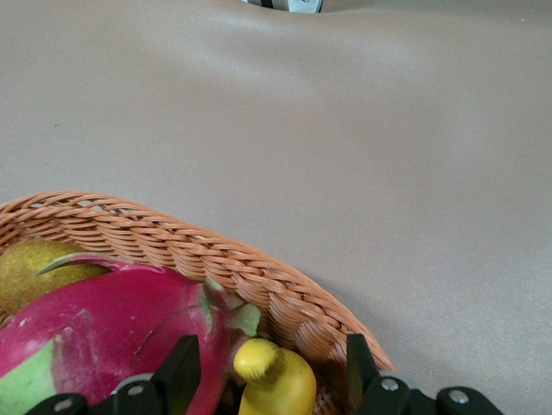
Would the basket located at (139, 235) remain out ahead of the end effector after it moves 3.1 centimetres forward?
Options: No | Yes
-> Yes
Work out where to send the fingers, relative to themselves, to reach the magenta dragon fruit located at (102, 322).
Options: 7.2 centimetres right; 1.9 centimetres up; 1.1 centimetres back | 7.2 centimetres left; 1.9 centimetres up; 1.1 centimetres back
-> 7.2 centimetres left; 1.9 centimetres up; 1.1 centimetres back
Estimate the vertical offset, in the gripper's own frame, from the end-effector axis to the yellow banana located at (276, 397).
-> 1.8 centimetres down
left/right distance from the fingertips to the yellow banana located at (276, 397)
-> 0.2 centimetres right
For a straight-on approach to the basket located at (139, 235), what lateral and vertical repositioning does the gripper need first?
Options: 8.3 centimetres left; 4.6 centimetres down | 8.3 centimetres right; 4.6 centimetres down | 8.3 centimetres left; 4.6 centimetres up | 8.3 centimetres right; 4.6 centimetres up
-> 8.3 centimetres left; 4.6 centimetres up
